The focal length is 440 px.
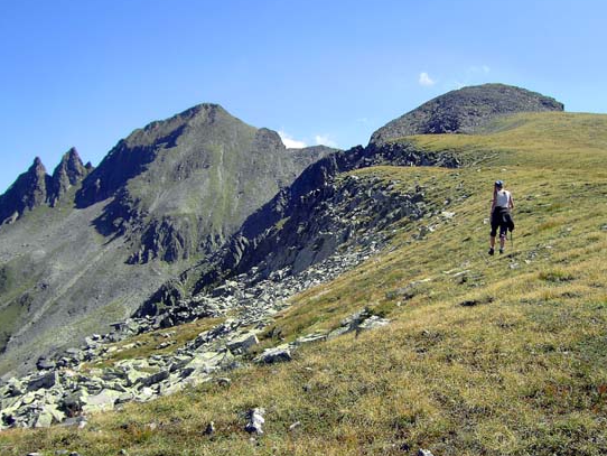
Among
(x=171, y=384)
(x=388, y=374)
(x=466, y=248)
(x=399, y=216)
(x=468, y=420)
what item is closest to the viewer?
(x=468, y=420)

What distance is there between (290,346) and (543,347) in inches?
405

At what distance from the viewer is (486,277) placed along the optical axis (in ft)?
69.1

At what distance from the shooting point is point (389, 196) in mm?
66505

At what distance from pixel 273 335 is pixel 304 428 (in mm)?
16487

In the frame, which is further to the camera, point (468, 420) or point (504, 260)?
point (504, 260)

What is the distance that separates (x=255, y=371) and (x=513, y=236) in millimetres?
19494

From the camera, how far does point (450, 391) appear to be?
36.8ft

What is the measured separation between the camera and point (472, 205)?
45.9m

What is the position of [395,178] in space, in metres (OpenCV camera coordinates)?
(15.52, -8.24, 74.98)

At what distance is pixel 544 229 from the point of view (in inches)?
1077

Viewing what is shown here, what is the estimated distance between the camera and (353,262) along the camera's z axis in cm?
5017

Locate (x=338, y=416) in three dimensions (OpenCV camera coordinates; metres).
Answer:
(0.91, 4.88, 11.44)

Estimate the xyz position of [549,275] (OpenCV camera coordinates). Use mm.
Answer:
(9894, 1904, 17972)

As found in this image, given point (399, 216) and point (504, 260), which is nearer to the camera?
point (504, 260)

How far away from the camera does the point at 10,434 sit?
14.6m

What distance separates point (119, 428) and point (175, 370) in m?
13.9

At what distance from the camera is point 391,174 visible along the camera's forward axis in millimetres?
79942

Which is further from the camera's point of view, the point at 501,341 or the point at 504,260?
the point at 504,260

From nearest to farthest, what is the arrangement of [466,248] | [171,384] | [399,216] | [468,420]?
1. [468,420]
2. [171,384]
3. [466,248]
4. [399,216]

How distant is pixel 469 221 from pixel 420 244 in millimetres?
4627

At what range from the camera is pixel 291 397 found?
42.7ft

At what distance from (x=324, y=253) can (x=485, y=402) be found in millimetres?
56794
